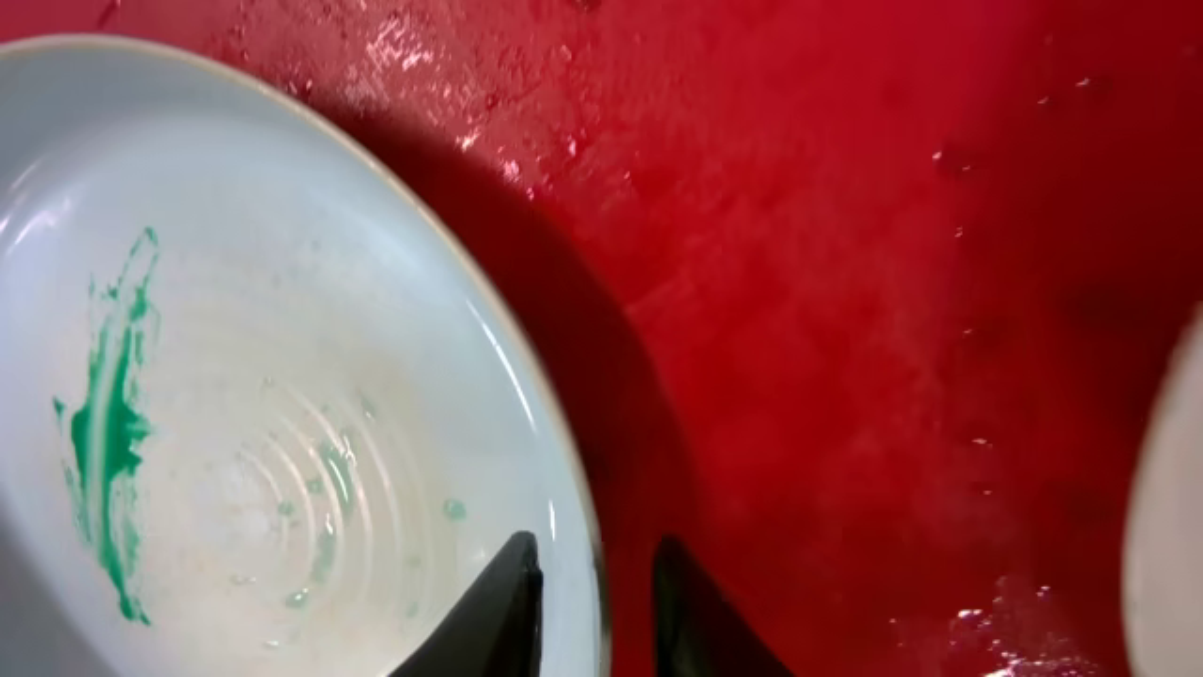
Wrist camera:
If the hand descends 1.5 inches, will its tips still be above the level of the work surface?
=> no
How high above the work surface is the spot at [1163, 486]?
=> 0.6 inches
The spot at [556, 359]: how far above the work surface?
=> 0.0 inches
